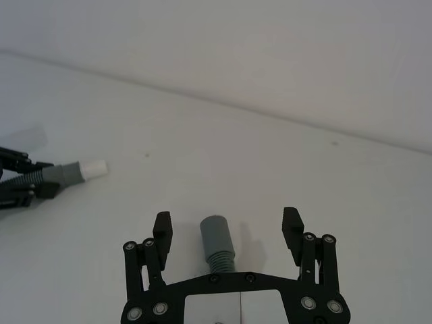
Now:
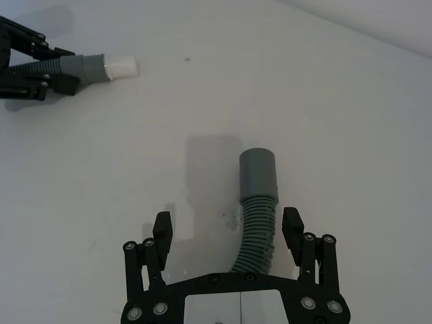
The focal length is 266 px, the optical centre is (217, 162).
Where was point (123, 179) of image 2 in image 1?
[105, 262]
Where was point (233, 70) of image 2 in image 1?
[184, 159]
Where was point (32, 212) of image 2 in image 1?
[21, 310]
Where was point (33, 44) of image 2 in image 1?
[17, 162]
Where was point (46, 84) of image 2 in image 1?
[32, 192]
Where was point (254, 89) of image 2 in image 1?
[203, 171]
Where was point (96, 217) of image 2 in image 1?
[84, 300]
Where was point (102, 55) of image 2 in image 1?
[77, 162]
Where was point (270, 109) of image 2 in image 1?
[217, 184]
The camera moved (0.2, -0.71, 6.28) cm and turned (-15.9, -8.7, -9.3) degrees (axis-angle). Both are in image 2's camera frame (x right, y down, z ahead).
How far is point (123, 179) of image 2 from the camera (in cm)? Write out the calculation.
In image 1: (105, 262)
Lens distortion: small
Without the rotation = (105, 262) rotated by (15.9, 8.7, 9.3) degrees = (147, 167)
Disparity in x = 147 - 123 = 24 px
Pixels from centre = 147 - 217 = -70 px
Depth = (focal length · move right - pixels from centre · move ahead) / disparity = (266 · 0.2 - (-70) · 6.28) / 24 = (53.2 - (-439.6)) / 24 = 492.8 / 24 = 20.5 cm
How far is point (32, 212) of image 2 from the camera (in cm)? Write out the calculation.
In image 1: (21, 310)
Lens distortion: small
Without the rotation = (21, 310) rotated by (15.9, 8.7, 9.3) degrees = (79, 192)
Disparity in x = 79 - 32 = 47 px
Pixels from centre = 79 - 217 = -138 px
Depth = (focal length · move right - pixels from centre · move ahead) / disparity = (266 · 0.2 - (-138) · 6.28) / 47 = (53.2 - (-866.64)) / 47 = 919.84 / 47 = 19.6 cm
